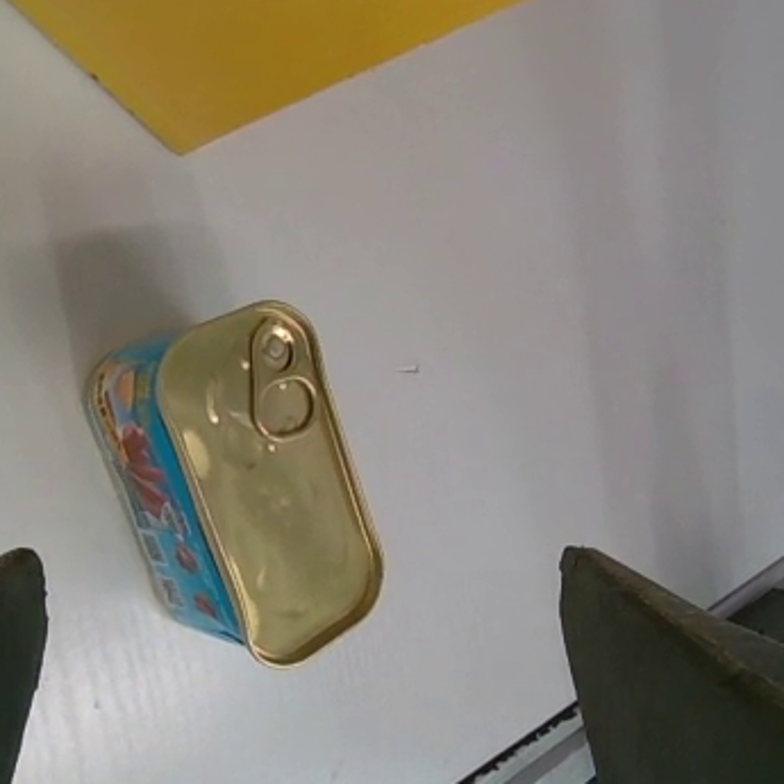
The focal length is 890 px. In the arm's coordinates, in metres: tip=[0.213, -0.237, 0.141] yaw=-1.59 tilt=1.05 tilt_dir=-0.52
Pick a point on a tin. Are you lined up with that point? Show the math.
Tin: at (212, 416)
Spot straight below the gripper: (7, 524)
Offset right in the picture ≈ 0.038 m
Offset up in the picture ≈ 0.030 m
Picture right, in the arm's axes = (cos(yaw), sin(yaw)) = (cos(-1.59), sin(-1.59)) = (-0.019, -1.000)
Picture up, in the arm's axes = (-sin(yaw), cos(yaw)) = (1.000, -0.019)
Move = offset right * picture right + offset up * picture up = 0.038 * (-0.019, -1.000) + 0.030 * (1.000, -0.019) = (0.029, -0.039) m
Target = tip + move = (0.213, -0.237) + (0.029, -0.039) = (0.242, -0.276) m
Length of the move = sqrt(0.029^2 + (-0.039)^2) = 0.049 m
Lined up (within 0.02 m)? 0.049 >= 0.02, so no
